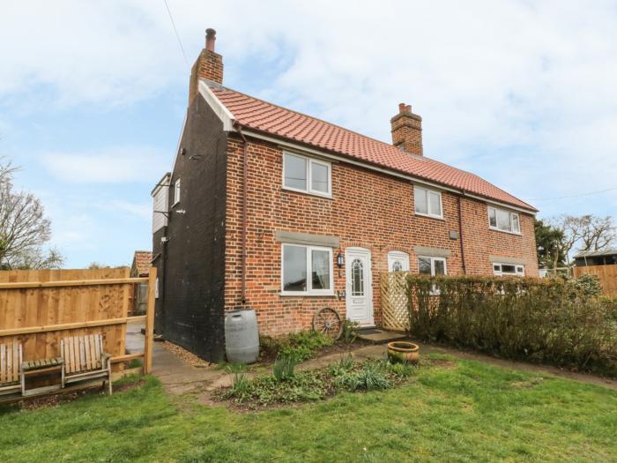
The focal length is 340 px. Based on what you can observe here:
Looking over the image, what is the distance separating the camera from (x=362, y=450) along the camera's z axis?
3.58m

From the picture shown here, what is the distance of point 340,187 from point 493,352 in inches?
241

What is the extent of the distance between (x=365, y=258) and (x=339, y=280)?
139 centimetres

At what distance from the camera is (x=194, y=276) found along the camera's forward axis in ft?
34.1

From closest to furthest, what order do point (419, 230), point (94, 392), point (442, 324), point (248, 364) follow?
1. point (94, 392)
2. point (248, 364)
3. point (442, 324)
4. point (419, 230)

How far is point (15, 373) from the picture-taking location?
18.0ft

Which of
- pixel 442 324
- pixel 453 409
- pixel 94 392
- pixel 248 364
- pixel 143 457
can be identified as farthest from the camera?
pixel 442 324

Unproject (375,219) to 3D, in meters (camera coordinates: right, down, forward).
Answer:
(2.30, -0.42, 11.66)

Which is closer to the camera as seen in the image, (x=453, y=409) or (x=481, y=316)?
(x=453, y=409)

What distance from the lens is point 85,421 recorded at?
4.48m

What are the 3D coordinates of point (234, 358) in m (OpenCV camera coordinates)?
(-1.64, 2.82, 7.60)

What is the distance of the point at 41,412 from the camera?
5027mm

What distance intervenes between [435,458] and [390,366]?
321 cm

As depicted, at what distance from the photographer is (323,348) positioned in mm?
8641

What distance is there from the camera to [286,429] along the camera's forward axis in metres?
4.12

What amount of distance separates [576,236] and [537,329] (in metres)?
42.7

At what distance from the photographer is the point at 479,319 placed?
8.22 m

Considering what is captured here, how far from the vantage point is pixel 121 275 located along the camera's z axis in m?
6.87

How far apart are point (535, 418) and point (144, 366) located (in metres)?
6.93

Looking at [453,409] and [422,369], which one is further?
[422,369]

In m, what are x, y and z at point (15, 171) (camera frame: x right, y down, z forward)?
(-19.75, -4.04, 23.03)

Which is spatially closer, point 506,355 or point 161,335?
point 506,355

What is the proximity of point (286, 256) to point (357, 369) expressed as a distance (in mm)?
3710
